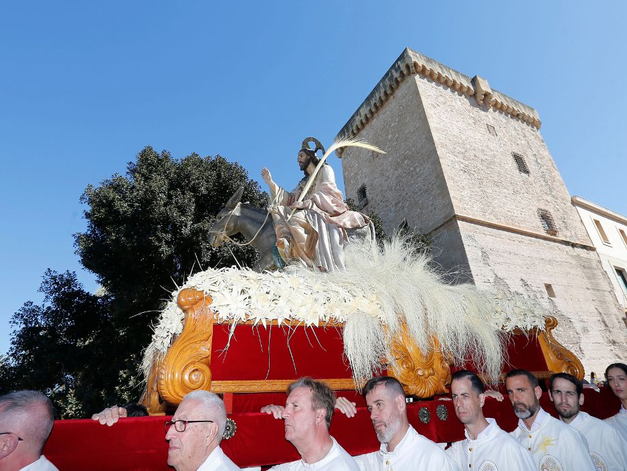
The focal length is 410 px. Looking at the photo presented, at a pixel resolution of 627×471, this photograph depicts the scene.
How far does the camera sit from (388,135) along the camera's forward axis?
1893 centimetres

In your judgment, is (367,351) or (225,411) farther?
(367,351)

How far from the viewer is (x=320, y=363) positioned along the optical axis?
115 inches

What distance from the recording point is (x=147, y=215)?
41.4ft

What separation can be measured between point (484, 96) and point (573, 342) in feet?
38.9

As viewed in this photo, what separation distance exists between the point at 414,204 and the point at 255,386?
14.9m

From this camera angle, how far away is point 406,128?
17.8 metres

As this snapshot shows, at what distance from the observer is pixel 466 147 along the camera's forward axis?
16968mm

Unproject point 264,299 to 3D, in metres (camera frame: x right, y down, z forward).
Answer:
(-0.33, 0.44, 2.80)

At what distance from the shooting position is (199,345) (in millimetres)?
2539

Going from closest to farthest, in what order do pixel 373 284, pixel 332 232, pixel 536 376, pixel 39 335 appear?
pixel 373 284 → pixel 536 376 → pixel 332 232 → pixel 39 335

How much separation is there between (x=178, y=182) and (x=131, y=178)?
1666mm

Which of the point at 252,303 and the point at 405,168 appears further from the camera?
the point at 405,168

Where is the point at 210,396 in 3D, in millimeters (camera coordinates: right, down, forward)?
(-549, 863, 2223)

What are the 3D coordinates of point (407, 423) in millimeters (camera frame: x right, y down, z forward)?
(598, 1196, 2582)

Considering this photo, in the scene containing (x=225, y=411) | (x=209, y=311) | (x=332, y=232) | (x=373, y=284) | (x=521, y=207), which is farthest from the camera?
(x=521, y=207)

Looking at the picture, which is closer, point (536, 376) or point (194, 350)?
point (194, 350)

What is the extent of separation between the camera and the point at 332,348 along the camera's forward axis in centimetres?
302

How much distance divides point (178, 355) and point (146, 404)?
0.51 meters

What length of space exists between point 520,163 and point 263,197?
12.2m

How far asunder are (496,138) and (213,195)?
43.1ft

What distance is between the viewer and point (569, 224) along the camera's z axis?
18.1 meters

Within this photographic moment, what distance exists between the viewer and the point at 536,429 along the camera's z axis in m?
3.16
